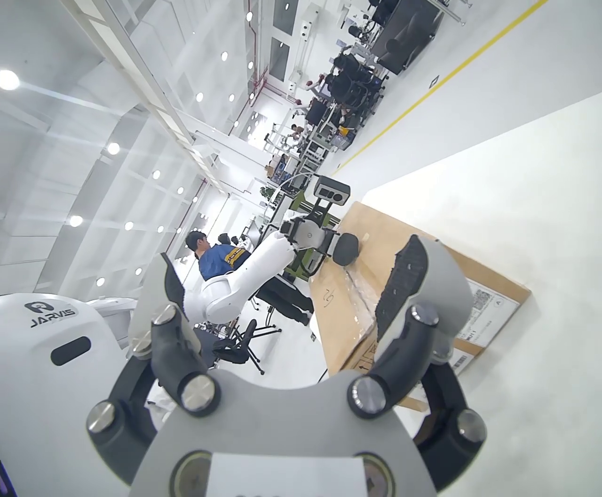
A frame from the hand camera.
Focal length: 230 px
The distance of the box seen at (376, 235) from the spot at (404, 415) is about 29.2 centimeters.
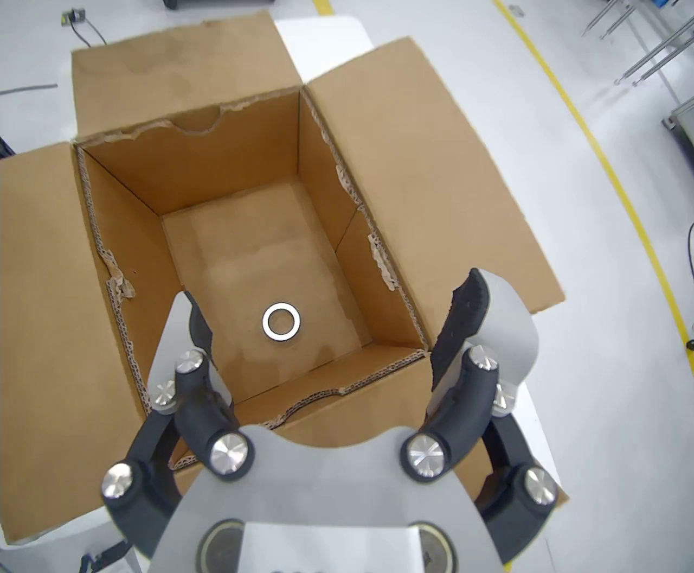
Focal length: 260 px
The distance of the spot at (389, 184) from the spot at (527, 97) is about 199.0 centimeters.
